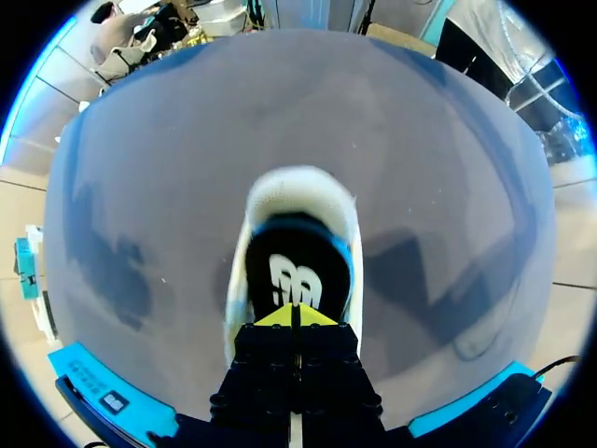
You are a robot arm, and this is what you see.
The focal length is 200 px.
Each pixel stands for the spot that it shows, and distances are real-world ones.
est. distance the spot at pixel column 291, row 84 to the spot at pixel column 234, row 203: 16 cm
distance between the spot at pixel column 157, row 359 and the spot at pixel column 340, row 182: 34 cm
the spot at pixel column 234, row 203 distance to camera: 19 cm
